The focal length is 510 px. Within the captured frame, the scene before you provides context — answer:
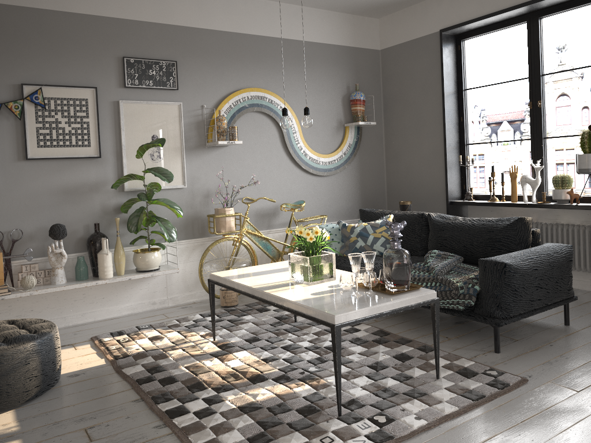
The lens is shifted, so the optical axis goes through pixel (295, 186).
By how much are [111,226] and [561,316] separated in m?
3.74

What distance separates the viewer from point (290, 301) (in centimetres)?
274

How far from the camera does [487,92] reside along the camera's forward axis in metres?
40.3

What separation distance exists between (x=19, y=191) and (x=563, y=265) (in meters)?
4.10

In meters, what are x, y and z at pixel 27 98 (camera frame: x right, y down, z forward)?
(-2.14, -0.70, 4.07)

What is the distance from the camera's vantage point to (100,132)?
14.5ft

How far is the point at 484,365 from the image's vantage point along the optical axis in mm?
2966

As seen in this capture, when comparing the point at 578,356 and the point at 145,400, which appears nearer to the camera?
the point at 145,400

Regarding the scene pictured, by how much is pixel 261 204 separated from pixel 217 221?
2.10 ft

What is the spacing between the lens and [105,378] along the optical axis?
309 cm

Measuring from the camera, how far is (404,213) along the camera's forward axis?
4.63 m

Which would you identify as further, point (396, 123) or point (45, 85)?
point (396, 123)

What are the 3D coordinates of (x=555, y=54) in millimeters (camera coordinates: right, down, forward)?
(18141, -9223, 35628)

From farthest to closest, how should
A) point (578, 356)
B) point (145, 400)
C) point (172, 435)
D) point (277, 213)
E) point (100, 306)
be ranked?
point (277, 213), point (100, 306), point (578, 356), point (145, 400), point (172, 435)

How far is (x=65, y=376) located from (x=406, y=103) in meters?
4.43

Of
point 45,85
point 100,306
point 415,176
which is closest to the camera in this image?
point 45,85

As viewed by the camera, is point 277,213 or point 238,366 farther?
point 277,213

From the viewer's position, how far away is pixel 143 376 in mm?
3039

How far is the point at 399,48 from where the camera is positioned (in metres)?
5.97

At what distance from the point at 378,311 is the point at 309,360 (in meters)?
0.84

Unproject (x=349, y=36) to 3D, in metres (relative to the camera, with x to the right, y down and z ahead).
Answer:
(0.63, -1.75, 5.97)

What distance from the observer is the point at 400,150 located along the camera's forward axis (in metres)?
6.05

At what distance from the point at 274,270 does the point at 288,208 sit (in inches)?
76.1
